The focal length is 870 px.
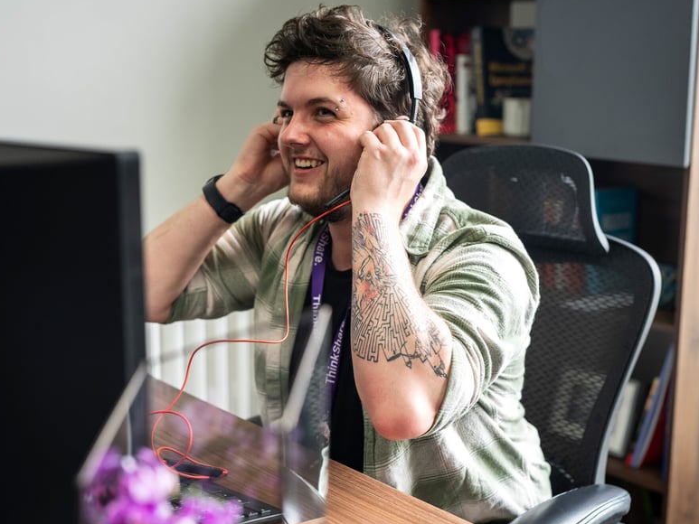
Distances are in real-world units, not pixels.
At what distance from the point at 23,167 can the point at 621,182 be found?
2238mm

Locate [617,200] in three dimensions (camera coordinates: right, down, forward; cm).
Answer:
(72, -17, 235)

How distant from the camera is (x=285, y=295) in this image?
138cm

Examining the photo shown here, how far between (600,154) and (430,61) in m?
0.70

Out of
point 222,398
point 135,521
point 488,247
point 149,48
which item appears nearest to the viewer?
point 135,521

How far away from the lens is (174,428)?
0.72m

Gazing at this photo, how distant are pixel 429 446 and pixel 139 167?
87 centimetres

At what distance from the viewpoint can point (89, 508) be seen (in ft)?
1.44

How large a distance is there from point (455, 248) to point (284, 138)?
0.36m

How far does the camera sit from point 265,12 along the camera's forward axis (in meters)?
2.34

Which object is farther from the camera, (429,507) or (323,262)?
(323,262)

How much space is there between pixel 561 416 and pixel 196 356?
91cm

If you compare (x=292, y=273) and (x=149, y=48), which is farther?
(x=149, y=48)

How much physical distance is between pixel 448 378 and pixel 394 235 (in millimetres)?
232

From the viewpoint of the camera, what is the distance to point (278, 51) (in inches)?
57.9

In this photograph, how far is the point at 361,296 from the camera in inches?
46.9

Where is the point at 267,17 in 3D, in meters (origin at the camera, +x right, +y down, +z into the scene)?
(-0.22, -0.66, 2.35)

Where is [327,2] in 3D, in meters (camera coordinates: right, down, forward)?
(-0.06, -0.74, 2.48)

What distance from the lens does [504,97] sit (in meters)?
2.46

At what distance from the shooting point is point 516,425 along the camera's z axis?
4.38ft

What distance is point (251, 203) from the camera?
1.57 metres

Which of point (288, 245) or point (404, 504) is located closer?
point (404, 504)

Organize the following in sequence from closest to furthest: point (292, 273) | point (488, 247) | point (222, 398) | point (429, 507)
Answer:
point (222, 398) → point (429, 507) → point (488, 247) → point (292, 273)
